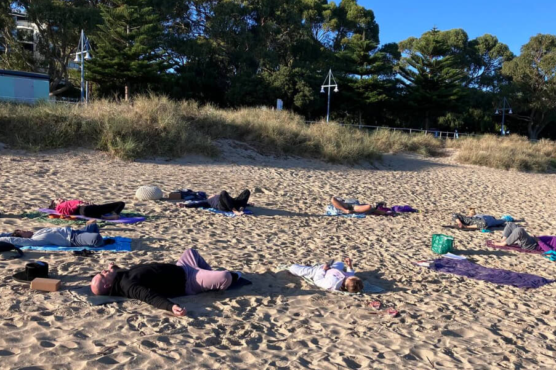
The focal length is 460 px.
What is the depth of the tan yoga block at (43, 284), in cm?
395.7
